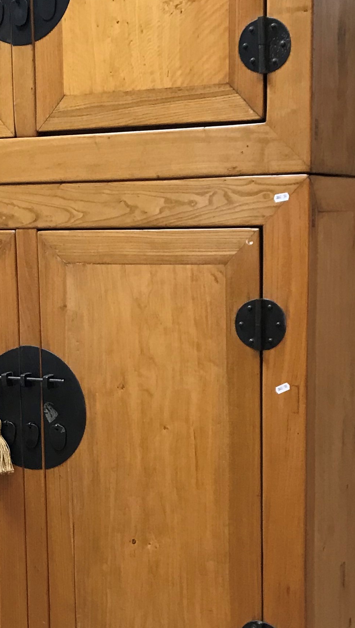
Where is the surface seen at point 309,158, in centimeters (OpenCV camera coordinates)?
(18, -22, 160)

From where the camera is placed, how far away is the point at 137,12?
5.52 feet

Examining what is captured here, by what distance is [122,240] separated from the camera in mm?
1720

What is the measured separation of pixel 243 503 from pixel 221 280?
1.10 feet

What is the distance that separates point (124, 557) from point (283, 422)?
36cm

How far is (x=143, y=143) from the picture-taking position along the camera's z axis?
1693 mm

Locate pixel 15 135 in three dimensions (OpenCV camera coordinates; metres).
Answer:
(-0.26, -0.28, 1.79)

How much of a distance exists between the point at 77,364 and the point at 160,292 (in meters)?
0.19

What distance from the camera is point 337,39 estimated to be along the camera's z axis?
169cm

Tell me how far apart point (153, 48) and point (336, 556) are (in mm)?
835

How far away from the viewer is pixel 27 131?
179 cm

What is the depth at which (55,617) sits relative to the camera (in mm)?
1822

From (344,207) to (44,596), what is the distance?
31.3 inches

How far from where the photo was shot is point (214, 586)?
67.0 inches

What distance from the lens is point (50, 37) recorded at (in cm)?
175

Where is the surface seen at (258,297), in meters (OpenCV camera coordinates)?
(0.12, -0.02, 1.63)

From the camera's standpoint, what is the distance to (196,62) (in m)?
1.65

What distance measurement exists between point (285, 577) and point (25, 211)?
70 centimetres
